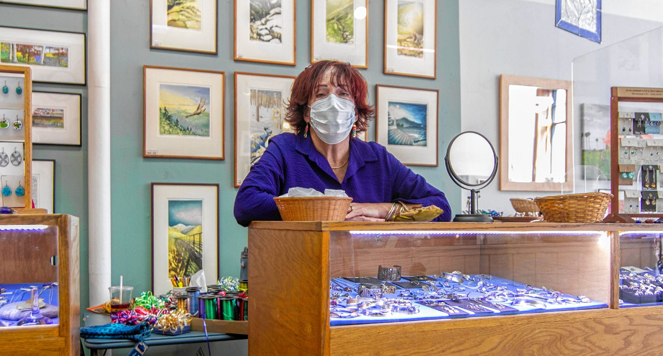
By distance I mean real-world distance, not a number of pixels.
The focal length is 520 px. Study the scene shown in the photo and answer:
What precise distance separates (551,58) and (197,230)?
387 centimetres

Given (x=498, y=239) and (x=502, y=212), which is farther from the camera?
(x=502, y=212)

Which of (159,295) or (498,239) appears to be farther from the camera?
(159,295)

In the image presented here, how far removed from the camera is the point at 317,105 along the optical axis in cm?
247

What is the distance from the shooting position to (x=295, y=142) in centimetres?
255

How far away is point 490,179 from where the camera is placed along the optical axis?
2.03 metres

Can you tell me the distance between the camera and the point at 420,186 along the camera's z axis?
104 inches

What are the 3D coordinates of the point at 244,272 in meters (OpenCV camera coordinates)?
(-0.52, 0.56, 3.09)

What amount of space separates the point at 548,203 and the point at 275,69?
237 cm

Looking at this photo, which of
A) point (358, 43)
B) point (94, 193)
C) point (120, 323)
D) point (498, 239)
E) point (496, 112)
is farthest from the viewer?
point (496, 112)

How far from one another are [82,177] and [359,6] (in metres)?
2.37

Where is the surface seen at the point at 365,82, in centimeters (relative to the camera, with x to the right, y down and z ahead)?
(17, -49, 266)

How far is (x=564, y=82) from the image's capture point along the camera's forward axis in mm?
5105

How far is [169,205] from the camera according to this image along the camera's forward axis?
3523mm

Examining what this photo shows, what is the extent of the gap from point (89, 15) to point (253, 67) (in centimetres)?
110

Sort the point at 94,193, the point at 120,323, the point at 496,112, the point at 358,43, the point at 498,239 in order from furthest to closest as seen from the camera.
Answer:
the point at 496,112 → the point at 358,43 → the point at 94,193 → the point at 120,323 → the point at 498,239

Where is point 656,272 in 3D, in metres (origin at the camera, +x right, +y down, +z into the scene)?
(1.33, 0.38, 2.12)

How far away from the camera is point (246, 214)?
212 cm

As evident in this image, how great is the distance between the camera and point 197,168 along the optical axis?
3594 mm

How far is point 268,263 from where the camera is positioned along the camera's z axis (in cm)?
179

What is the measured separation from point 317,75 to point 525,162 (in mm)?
3109

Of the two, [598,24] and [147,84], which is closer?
[147,84]

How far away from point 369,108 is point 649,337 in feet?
5.24
